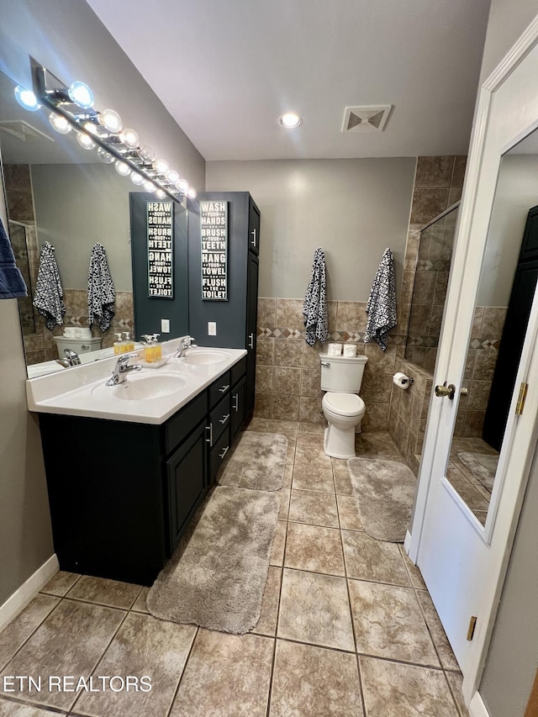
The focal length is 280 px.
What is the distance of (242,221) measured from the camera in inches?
93.6

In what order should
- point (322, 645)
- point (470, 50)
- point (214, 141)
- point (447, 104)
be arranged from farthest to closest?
1. point (214, 141)
2. point (447, 104)
3. point (470, 50)
4. point (322, 645)

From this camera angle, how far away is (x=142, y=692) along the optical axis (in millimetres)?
955

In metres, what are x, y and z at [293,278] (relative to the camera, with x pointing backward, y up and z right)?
(-2.84, 0.81, 0.25)

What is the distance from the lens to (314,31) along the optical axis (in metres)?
1.40

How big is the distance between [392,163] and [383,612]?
10.6 feet

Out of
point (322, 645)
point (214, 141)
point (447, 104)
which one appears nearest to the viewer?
point (322, 645)

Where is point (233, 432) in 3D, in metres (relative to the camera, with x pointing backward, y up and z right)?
(-2.29, -0.60, -0.29)

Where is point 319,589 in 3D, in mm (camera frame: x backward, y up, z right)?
(-1318, -1085, 235)

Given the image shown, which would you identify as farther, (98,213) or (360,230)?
(360,230)

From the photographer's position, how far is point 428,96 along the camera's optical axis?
177 centimetres

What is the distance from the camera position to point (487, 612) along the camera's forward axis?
0.88 m

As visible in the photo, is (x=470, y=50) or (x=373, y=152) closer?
(x=470, y=50)

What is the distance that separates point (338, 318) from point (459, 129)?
5.44 feet

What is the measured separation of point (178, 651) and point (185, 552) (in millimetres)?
442

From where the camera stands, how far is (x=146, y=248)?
200 centimetres

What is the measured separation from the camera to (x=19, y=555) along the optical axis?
1.19 meters

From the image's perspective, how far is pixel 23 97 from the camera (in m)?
1.05

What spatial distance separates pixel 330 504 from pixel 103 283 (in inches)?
77.9

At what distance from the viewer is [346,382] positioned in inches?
106

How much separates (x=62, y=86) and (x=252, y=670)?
7.83ft

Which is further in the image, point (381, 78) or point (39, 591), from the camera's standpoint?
point (381, 78)

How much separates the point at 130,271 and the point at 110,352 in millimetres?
565
